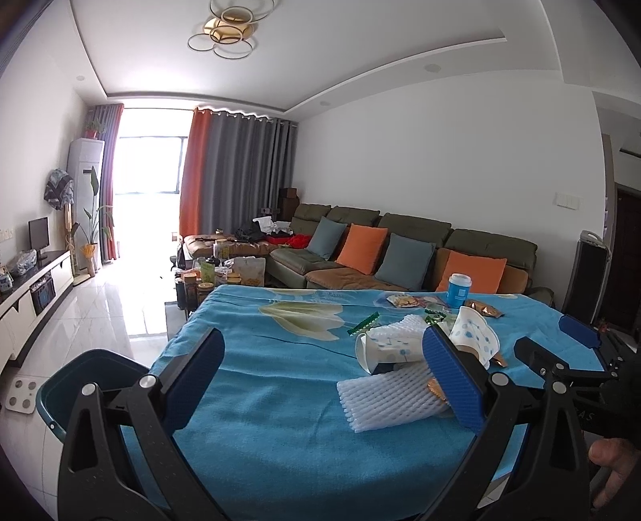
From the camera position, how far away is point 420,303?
0.542 meters

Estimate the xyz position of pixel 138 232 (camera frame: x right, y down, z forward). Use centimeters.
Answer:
(-289.8, -41.7, 306.0)

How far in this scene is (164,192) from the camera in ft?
10.400

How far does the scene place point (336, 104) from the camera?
3031 millimetres

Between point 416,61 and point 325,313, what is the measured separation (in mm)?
2389

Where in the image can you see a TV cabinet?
[28,293]

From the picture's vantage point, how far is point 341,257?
2283 mm

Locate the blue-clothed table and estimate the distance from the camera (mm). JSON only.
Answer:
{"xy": [281, 385], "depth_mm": 251}

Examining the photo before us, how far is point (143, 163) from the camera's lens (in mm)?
2850

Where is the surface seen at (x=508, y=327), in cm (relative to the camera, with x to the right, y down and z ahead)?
(41.8, 15.3, 42.1)

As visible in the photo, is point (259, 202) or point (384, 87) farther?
point (259, 202)

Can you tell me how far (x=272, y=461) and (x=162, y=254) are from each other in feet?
13.543

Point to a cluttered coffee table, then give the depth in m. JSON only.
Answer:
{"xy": [216, 277], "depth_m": 1.202}

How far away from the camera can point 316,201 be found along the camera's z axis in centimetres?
355.5

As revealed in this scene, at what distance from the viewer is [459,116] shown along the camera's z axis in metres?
1.715

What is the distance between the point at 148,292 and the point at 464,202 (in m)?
3.124

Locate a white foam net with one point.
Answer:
(385, 397)

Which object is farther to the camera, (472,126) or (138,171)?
(138,171)

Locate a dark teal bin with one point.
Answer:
[93,366]

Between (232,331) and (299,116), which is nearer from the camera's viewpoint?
(232,331)

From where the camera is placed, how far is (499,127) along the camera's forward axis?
1.427 metres

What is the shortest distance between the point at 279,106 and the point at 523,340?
13.759ft
